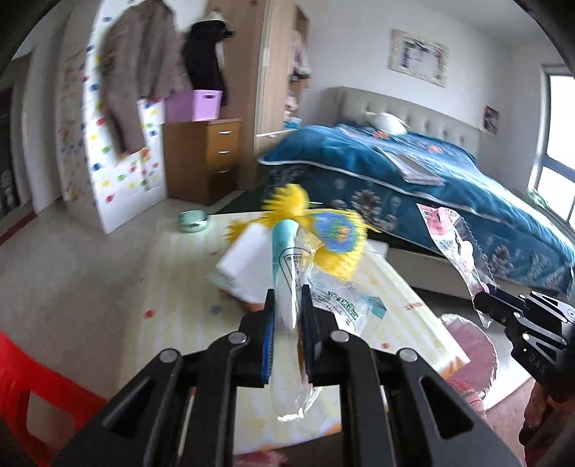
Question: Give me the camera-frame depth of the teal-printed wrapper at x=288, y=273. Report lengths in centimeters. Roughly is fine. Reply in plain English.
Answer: The camera is 12 centimeters from the teal-printed wrapper at x=288, y=273.

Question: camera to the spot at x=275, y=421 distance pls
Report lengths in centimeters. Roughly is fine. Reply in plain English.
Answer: About 16 centimeters from the camera.

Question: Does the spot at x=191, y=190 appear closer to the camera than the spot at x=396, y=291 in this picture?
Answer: nope

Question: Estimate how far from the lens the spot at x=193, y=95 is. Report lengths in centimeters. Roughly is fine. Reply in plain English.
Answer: It's roughly 109 centimeters from the lens.

